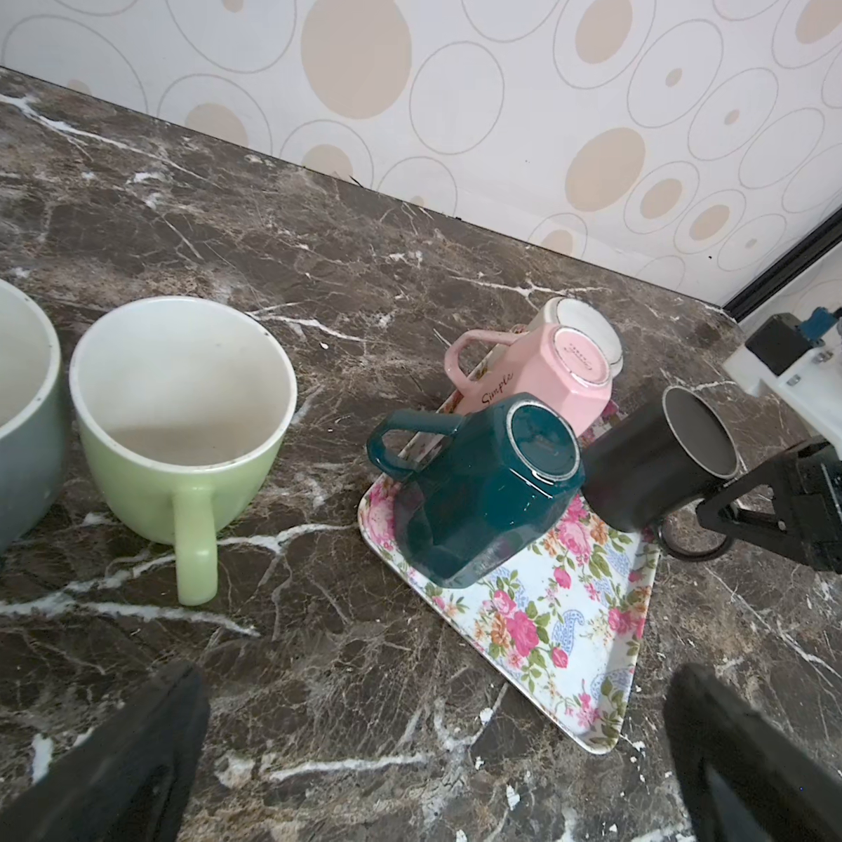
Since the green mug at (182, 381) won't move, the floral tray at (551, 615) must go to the left in the image to meet it.
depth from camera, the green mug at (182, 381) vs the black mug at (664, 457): closer
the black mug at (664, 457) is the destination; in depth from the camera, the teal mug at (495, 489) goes farther
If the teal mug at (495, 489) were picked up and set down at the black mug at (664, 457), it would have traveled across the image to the right.
